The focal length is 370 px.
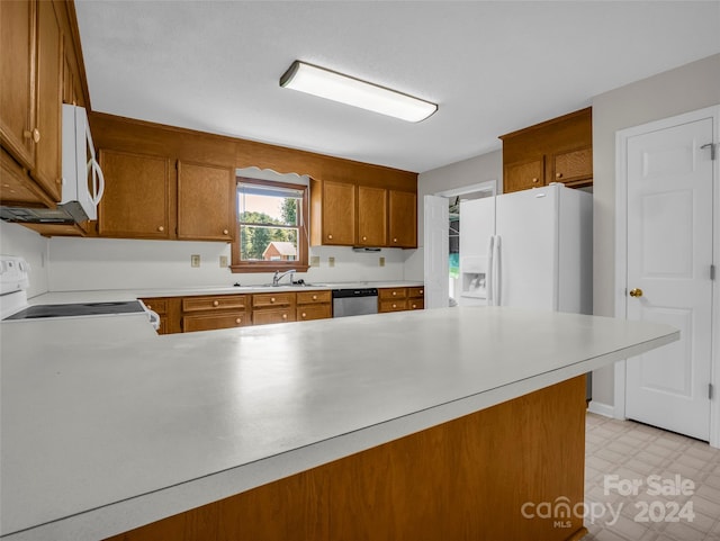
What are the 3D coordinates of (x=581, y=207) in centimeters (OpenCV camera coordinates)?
(181, -52, 306)

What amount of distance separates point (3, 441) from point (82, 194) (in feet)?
5.18

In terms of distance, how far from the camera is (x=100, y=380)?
2.19ft

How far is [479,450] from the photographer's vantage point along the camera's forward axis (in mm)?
1129

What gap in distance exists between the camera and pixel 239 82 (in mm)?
2637

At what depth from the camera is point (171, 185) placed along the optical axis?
3443mm

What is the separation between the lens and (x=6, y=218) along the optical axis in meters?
1.89

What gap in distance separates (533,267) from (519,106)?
4.30 feet

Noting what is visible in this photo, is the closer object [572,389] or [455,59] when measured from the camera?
[572,389]

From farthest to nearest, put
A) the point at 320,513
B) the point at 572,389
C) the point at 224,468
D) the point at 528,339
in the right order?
1. the point at 572,389
2. the point at 528,339
3. the point at 320,513
4. the point at 224,468

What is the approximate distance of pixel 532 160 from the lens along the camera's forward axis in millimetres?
3475

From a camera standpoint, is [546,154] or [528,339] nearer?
[528,339]

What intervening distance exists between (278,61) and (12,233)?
1.83 metres

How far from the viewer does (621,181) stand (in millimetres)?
2766

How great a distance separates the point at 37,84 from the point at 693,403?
12.2ft

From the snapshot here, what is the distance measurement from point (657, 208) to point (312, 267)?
3333mm

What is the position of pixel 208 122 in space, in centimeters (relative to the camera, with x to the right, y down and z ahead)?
(-135, -132, 333)

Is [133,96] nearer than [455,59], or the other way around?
[455,59]

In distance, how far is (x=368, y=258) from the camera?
5.06 meters

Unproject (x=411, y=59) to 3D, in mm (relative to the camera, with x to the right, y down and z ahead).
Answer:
(323, -1333, 2355)

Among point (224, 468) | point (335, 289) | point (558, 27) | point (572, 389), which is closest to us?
point (224, 468)

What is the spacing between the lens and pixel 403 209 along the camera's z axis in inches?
197

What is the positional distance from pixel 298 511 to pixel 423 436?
0.36 metres
